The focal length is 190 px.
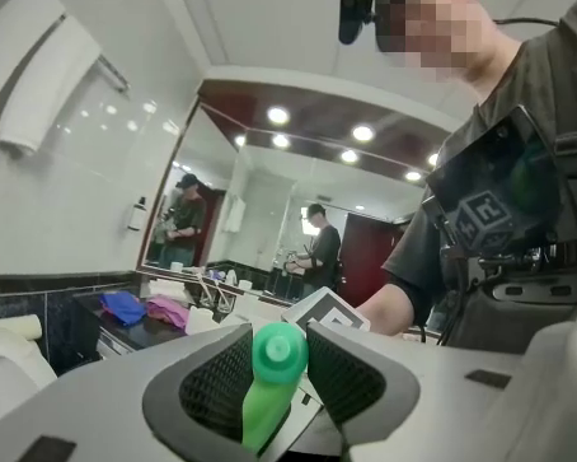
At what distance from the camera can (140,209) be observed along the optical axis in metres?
0.735

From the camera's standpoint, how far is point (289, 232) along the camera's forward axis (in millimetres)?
2584

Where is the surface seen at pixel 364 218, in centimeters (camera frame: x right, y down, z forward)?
(100.1, -16.5, 246.6)

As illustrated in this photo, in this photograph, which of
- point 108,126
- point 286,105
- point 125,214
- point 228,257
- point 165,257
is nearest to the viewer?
point 108,126

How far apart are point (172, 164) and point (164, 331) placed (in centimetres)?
83.8

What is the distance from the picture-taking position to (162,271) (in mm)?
938

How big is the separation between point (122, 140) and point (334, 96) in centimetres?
102.6

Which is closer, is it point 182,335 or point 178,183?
point 182,335

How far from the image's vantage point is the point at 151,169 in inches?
31.61

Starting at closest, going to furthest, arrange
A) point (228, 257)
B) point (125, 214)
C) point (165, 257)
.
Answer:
1. point (125, 214)
2. point (165, 257)
3. point (228, 257)

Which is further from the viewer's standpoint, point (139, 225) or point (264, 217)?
point (264, 217)

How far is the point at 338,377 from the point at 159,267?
3.807 ft

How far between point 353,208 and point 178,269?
7.422 feet

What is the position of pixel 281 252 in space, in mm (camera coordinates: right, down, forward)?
(-93, 289, 2552)

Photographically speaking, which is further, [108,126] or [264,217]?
[264,217]

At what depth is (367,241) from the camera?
7.919 ft

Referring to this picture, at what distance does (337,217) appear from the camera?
254.8 centimetres

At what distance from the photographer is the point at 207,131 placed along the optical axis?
1145 mm

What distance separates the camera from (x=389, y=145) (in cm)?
102.2

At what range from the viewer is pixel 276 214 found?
8.393ft

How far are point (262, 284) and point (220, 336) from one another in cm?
247.8

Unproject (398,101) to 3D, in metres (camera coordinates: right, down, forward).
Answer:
(0.592, -0.678, 0.830)

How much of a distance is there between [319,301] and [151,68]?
1.075 m
